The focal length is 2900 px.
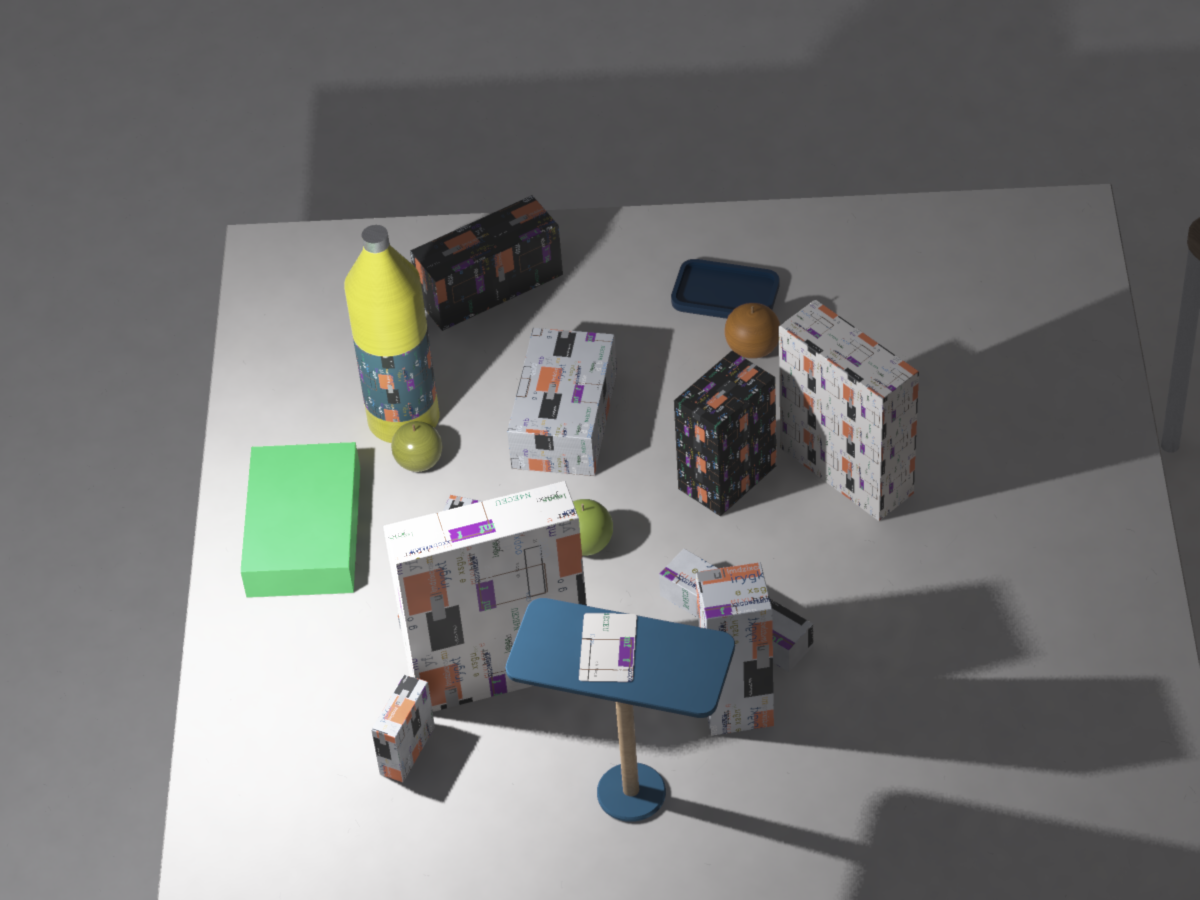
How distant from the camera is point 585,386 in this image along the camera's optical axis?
3.442m

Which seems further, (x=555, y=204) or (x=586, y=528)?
(x=555, y=204)

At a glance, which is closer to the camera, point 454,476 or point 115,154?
point 454,476

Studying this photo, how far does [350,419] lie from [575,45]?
1789 mm

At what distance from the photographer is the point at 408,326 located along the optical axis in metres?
3.348

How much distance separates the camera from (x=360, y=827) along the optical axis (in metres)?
3.128

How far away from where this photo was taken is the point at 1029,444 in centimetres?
343.5

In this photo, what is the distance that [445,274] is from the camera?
3.548 m

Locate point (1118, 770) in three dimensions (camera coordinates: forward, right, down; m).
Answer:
(3.125, 0.558, 0.345)

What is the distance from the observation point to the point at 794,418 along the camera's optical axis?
338.5cm

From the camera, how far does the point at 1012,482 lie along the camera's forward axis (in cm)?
339.8

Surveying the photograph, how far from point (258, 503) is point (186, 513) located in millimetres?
1135

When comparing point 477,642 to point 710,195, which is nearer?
point 477,642

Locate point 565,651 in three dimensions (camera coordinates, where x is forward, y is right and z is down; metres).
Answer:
(2.957, -0.035, 0.205)

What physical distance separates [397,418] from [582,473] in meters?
0.230

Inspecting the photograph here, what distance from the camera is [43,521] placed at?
14.721 ft

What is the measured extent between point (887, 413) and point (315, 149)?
200.8 cm
